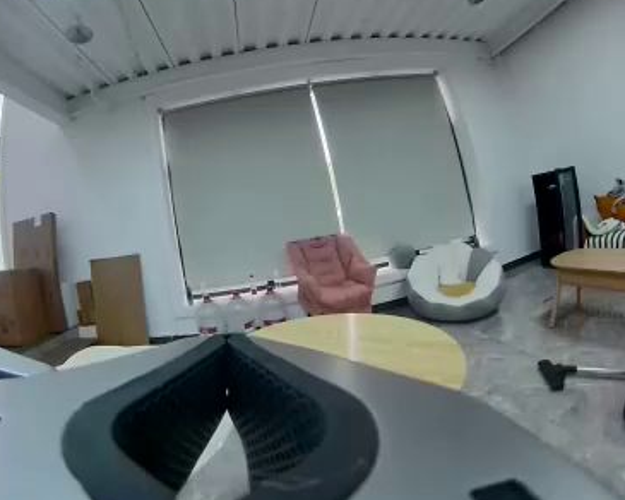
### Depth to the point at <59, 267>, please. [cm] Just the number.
194.4

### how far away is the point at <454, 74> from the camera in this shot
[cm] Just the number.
274.4

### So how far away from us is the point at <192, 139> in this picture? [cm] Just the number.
236.6

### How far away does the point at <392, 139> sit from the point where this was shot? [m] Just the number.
2.853

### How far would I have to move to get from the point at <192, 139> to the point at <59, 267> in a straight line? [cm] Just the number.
211.8

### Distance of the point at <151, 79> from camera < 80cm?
No

